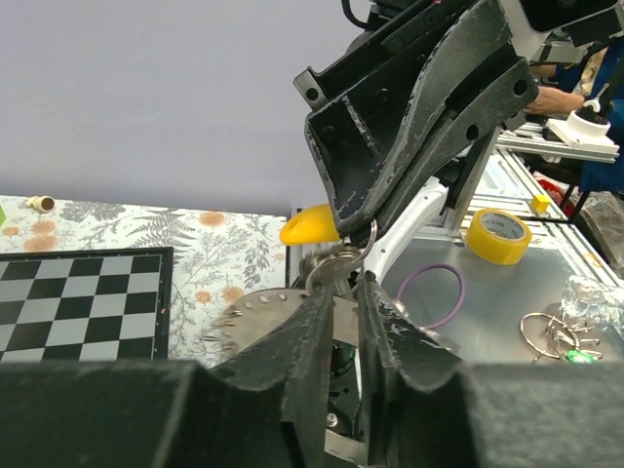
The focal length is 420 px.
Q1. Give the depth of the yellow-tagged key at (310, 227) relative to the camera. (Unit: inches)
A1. It's about 6.6 in away.

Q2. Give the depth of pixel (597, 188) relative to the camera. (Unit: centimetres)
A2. I'd say 127.2 cm.

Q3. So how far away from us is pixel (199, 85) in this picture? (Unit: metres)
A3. The depth is 0.631 m.

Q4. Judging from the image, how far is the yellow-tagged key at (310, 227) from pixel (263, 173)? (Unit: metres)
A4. ~0.568 m

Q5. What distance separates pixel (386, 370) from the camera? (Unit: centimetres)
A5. Its depth is about 7.3 cm.

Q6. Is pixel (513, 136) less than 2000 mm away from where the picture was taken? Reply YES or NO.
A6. YES.

